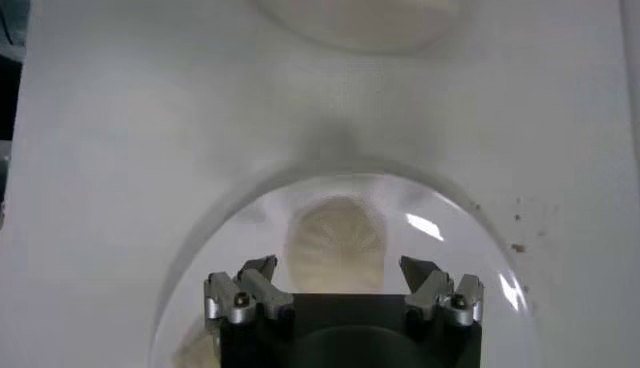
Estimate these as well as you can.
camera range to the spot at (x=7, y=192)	25 cm
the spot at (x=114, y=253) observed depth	26 cm
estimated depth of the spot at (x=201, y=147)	28 cm
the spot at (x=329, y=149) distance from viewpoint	29 cm
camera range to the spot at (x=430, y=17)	32 cm
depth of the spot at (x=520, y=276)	31 cm
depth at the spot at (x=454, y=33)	32 cm
